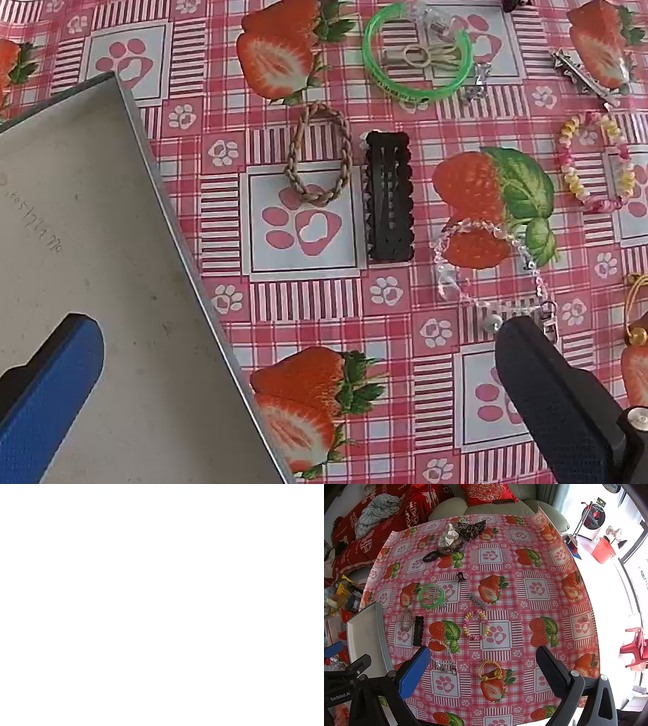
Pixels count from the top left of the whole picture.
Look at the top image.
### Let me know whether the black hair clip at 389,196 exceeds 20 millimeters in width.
yes

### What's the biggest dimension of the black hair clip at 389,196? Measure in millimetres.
82 millimeters

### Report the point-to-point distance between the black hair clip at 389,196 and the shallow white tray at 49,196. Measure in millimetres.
234 millimeters

